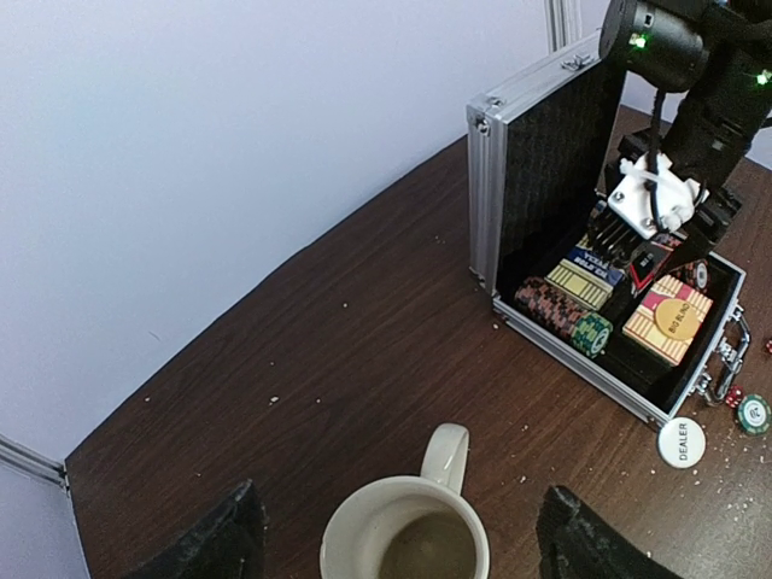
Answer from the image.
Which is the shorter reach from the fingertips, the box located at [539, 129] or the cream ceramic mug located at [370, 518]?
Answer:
The cream ceramic mug.
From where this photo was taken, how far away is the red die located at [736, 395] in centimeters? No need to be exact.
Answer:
29 cm.
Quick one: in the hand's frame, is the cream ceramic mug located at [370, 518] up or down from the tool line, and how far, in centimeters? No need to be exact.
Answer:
Down by 14 cm.
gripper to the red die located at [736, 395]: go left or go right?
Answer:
Right.
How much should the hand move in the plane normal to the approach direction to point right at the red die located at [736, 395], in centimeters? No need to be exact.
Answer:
Right by 32 cm; down by 11 cm.
